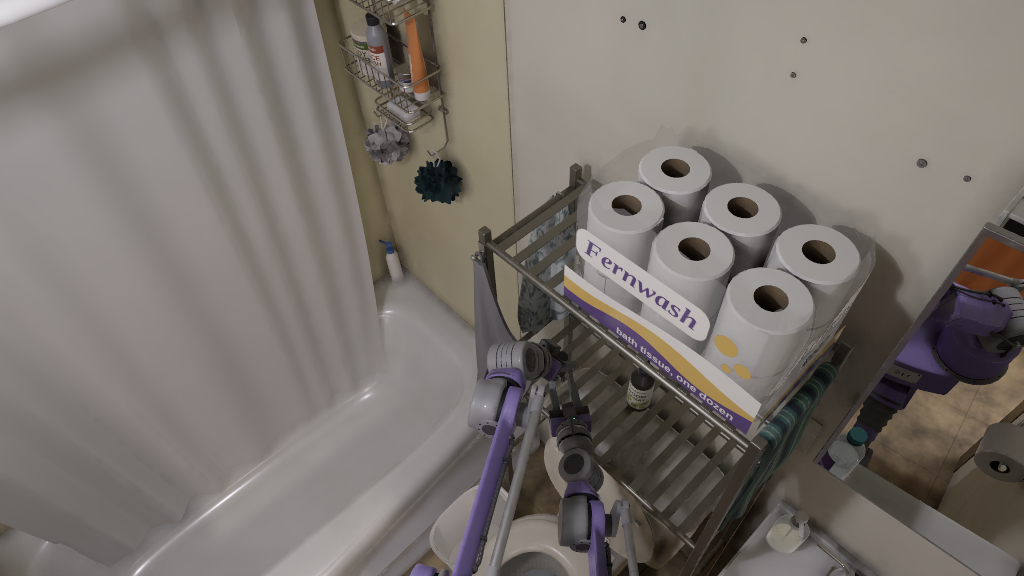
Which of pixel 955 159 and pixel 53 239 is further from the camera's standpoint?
pixel 53 239

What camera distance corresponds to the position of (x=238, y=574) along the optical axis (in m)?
2.130

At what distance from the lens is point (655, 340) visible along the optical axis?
964 mm

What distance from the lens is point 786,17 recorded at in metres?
0.826

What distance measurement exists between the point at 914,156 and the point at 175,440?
200.2cm

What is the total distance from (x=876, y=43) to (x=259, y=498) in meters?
2.216

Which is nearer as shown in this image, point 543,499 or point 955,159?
point 955,159

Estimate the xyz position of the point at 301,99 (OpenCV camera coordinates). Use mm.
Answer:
(-514, -461, 1643)

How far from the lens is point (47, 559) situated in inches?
74.46

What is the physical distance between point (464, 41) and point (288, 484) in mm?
1652

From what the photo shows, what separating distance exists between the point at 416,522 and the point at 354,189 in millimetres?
1046

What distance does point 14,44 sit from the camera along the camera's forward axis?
1183 mm

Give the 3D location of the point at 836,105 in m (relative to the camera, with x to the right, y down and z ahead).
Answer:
(0.406, -0.229, 0.842)

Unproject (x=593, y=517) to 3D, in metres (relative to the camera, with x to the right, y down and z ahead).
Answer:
(0.141, 0.397, 1.164)

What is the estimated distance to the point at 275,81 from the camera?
1.591 m

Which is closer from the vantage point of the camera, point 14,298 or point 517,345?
point 517,345

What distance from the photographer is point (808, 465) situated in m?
1.313

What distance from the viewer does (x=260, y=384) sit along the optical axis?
2.160 meters

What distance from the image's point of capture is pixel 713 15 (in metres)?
0.901

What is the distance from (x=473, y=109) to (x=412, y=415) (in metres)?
1.296

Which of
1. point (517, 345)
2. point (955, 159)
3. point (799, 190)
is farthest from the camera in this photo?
point (517, 345)

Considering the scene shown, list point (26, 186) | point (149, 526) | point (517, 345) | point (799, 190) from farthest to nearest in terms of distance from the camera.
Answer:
point (149, 526) > point (26, 186) > point (517, 345) > point (799, 190)

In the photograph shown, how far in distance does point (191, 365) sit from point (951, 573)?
1.835 meters
